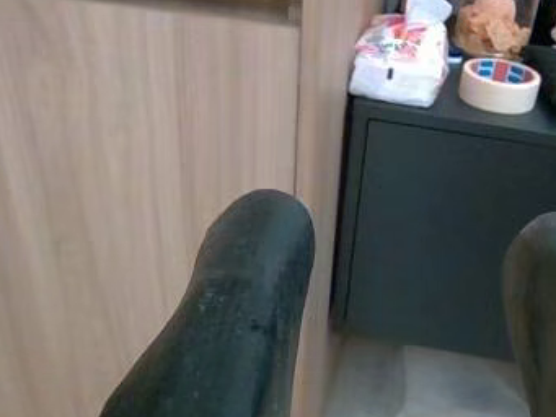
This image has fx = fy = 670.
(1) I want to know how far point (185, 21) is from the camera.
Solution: 55 cm.
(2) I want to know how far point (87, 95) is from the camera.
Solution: 61 cm.
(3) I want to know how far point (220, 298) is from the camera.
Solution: 7 cm.
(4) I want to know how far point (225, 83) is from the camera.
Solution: 57 cm.
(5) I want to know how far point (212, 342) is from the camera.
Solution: 7 cm.
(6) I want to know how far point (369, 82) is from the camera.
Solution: 73 cm.
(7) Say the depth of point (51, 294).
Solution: 77 cm.
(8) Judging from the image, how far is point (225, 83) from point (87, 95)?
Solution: 13 cm.
